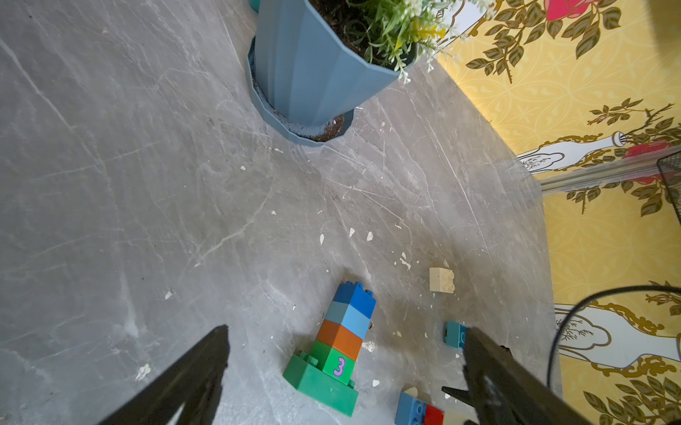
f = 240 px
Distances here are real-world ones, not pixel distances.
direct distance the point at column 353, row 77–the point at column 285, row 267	0.17 meters
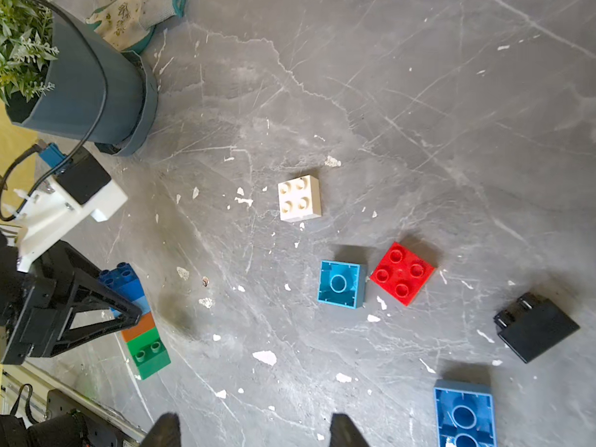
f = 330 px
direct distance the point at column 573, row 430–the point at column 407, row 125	0.21 meters
